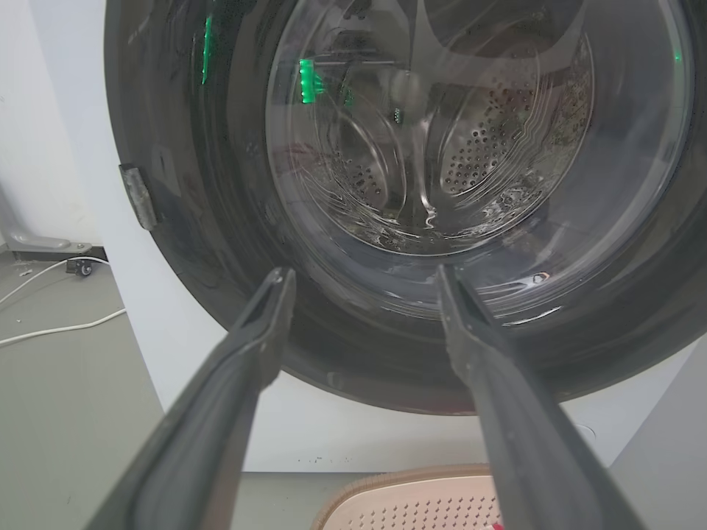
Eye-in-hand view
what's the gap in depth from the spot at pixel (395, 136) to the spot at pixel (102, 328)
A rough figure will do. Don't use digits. Fifty centimetres
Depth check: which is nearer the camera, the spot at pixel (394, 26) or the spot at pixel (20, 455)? The spot at pixel (394, 26)
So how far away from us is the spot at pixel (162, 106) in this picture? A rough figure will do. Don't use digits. Twenty-four centimetres
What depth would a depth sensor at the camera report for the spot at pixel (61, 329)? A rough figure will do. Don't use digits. Eighty-one centimetres
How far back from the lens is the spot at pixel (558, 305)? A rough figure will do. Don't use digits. Thirty-two centimetres
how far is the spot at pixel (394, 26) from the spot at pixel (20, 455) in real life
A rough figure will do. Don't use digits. Seventy-nine centimetres
